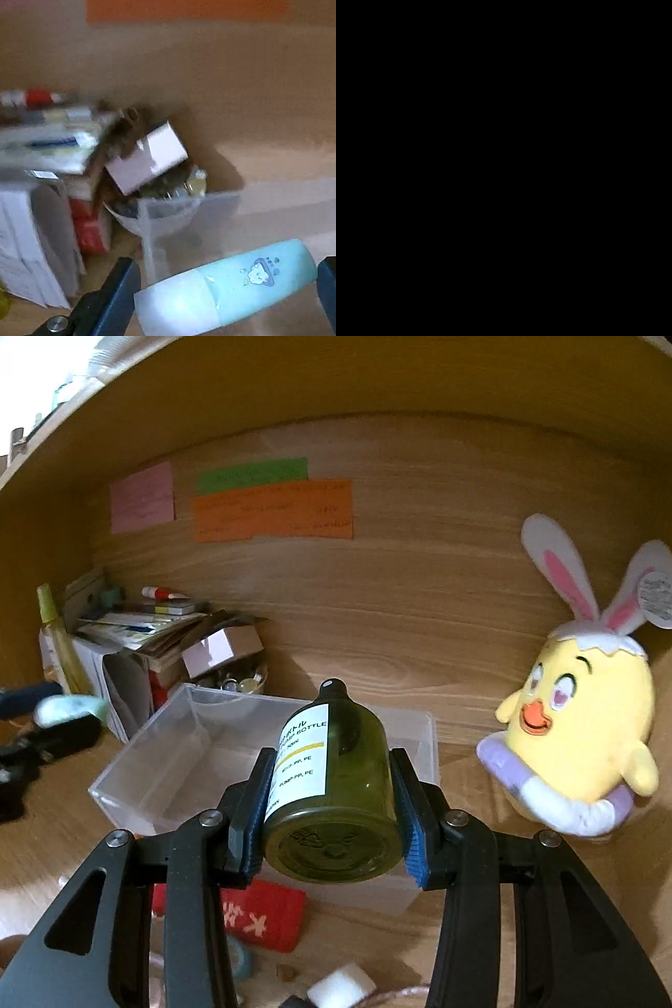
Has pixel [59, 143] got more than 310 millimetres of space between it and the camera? no
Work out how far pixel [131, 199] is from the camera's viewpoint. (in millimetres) ~299 millimetres
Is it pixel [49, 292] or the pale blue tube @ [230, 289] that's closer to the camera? the pale blue tube @ [230, 289]
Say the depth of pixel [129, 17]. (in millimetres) ~286 millimetres
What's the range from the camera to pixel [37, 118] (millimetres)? ~292 millimetres
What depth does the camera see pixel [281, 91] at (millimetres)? ~328 millimetres
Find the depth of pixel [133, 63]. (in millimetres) ~312 millimetres
